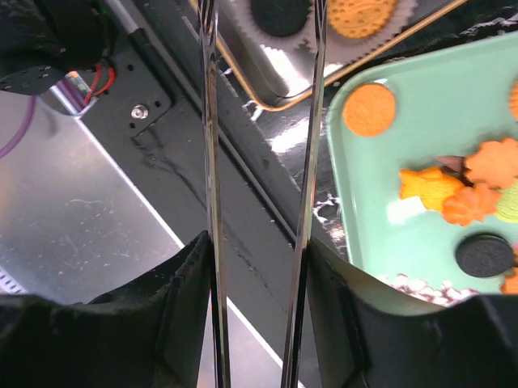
In the image, is the mint-green tray at [452, 90] down or up with respect to the round black cookie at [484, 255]? Answer: up
Looking across the image horizontally, which side of the gripper fingers is the mint-green tray at [452, 90] on? Answer: right
If I jog the gripper right, will it be heading away from the round black cookie? (yes/no) Answer: no
If we drive the gripper forward 20 centimeters, do the fingertips go past the point where they'd be even with the round black cookie? (yes/no) Answer: yes
